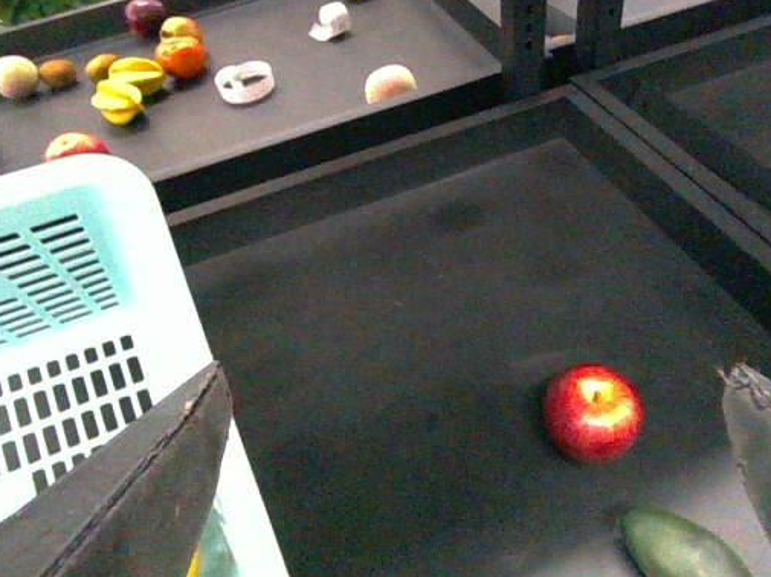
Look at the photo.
Find the true width of the red apple. No need to be exact. Spell it out.
eighty-two millimetres
Can you tell how far the red apple is from the camera? No need to be exact. Spell it out.
four hundred ninety-four millimetres
From where this photo was taken, how far away is the basket? No need to be exact. Spell it out.
four hundred two millimetres
Please tell me the depth of the dark green fruit as seen from the camera. No need to be exact. Spell it out.
four hundred thirty-two millimetres
